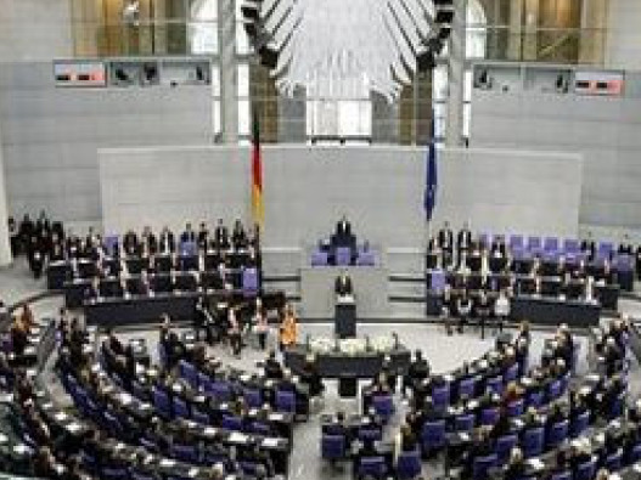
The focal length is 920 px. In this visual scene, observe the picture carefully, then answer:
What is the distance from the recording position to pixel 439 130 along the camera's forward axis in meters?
33.1

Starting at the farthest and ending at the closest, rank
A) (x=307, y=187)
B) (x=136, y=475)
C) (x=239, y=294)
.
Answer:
1. (x=307, y=187)
2. (x=239, y=294)
3. (x=136, y=475)

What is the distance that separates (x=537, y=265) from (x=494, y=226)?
4.15 metres

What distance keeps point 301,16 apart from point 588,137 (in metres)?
15.0

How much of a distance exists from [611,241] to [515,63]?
22.1 feet

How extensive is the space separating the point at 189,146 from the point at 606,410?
16755 mm

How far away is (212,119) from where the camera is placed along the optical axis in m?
31.4

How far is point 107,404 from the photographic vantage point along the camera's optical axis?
1799 cm

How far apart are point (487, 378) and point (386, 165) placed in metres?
11.1

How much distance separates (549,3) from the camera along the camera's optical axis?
31.6 metres

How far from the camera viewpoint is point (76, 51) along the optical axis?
31.3 m

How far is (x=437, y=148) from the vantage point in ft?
97.0

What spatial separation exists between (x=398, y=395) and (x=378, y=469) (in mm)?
4689

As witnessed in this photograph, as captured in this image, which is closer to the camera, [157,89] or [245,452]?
[245,452]

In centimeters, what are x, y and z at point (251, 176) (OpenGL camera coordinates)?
(-221, 201, -2951)

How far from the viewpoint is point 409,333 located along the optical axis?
24725 millimetres

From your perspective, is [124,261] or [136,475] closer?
[136,475]

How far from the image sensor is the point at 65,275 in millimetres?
26381

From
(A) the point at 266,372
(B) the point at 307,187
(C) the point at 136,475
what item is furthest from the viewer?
(B) the point at 307,187

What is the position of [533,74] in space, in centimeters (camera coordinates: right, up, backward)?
(714, 555, -3111)

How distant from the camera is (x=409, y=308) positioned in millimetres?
26488

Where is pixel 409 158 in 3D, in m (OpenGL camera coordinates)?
(2.79, 2.56, -29.10)

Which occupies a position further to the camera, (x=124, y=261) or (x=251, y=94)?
(x=251, y=94)
